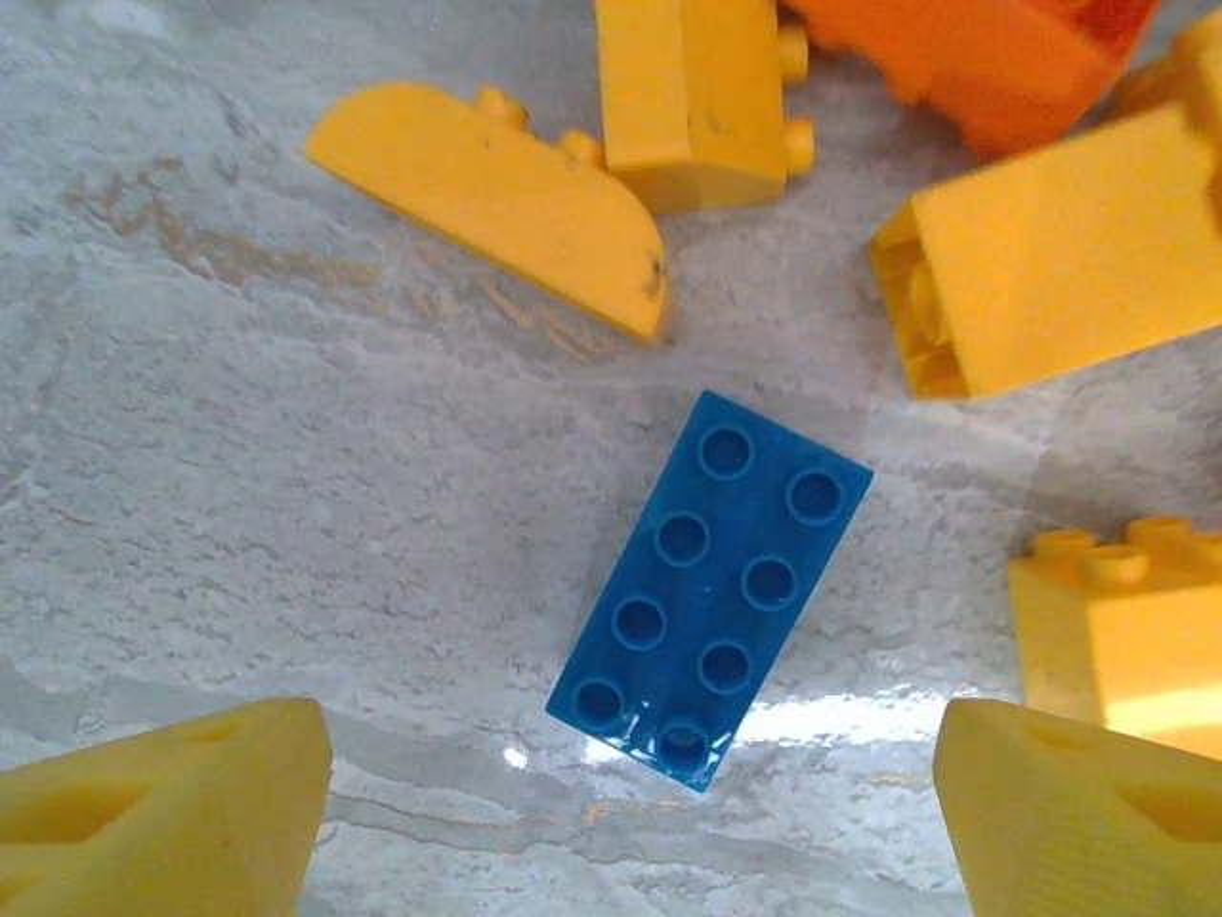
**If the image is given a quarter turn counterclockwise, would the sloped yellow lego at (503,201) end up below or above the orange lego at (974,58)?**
below

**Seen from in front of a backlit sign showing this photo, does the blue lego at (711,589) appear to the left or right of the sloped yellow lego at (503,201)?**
right

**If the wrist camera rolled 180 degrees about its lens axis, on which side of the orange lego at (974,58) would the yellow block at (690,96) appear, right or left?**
right

